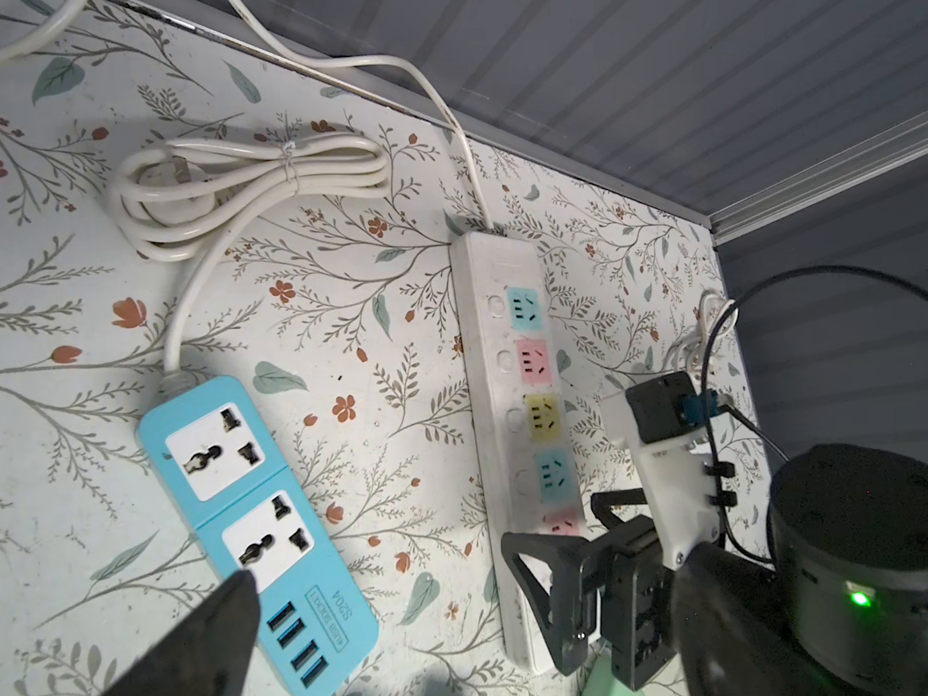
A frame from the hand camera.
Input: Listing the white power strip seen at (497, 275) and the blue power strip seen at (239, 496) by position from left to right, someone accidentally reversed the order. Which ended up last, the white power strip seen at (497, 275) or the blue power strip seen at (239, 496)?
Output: the blue power strip
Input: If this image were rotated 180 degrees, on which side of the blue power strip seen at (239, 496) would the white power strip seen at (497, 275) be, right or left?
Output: left
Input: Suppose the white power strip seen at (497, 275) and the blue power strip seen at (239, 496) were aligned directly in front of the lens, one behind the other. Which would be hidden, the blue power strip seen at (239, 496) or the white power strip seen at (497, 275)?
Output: the white power strip
